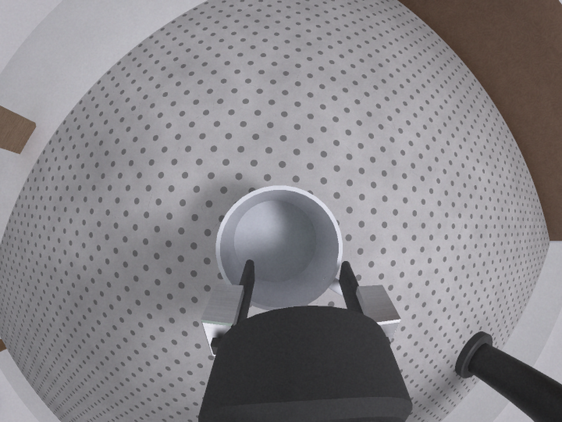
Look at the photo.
1. Camera distance of the mug @ (281, 246) (m)? Round it. Tell me briefly.
I'd estimate 0.22 m.
2. Of the surface at (502, 191) and the surface at (115, 169), which sits deeper in the scene? Tell me briefly.
The surface at (502, 191) is more distant.
3. I want to know how far the surface at (174, 109) is from the camera. Give it in m. Round it. Tell me briefly.
0.23 m, roughly.
4. Camera distance of the surface at (103, 304) (m)? Round it. Tell me briefly.
I'd say 0.21 m.
5. Please give distance of the surface at (474, 141) from the mug @ (281, 246). Give it in m. Round it. Tell me briefly.
approx 0.35 m
6. Can you estimate how far the surface at (376, 144) is from the surface at (115, 169) (m)? Round it. Tell me briefly.
I'd say 0.32 m.
